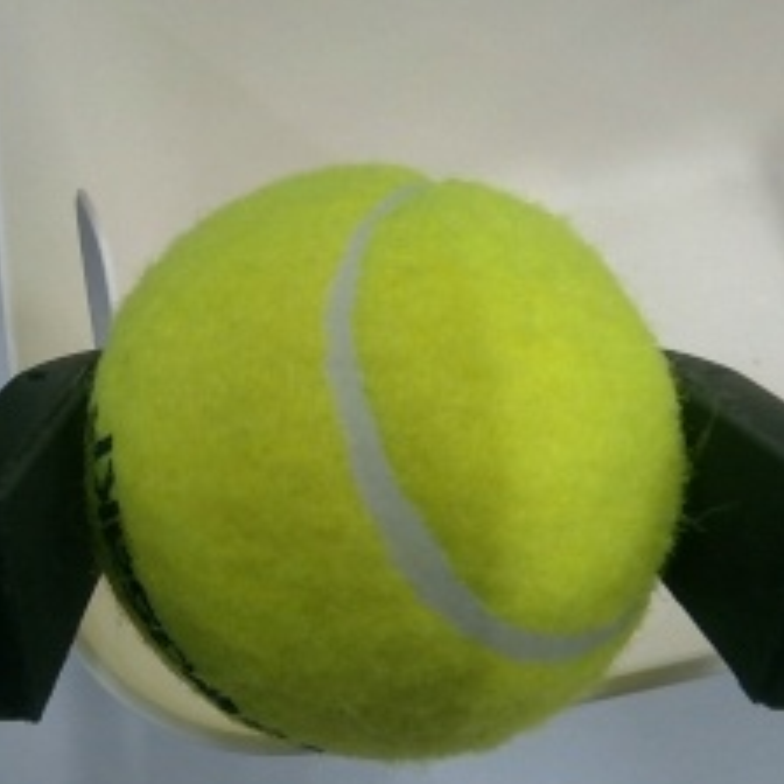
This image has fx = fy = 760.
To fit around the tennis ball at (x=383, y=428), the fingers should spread 6.3 cm.
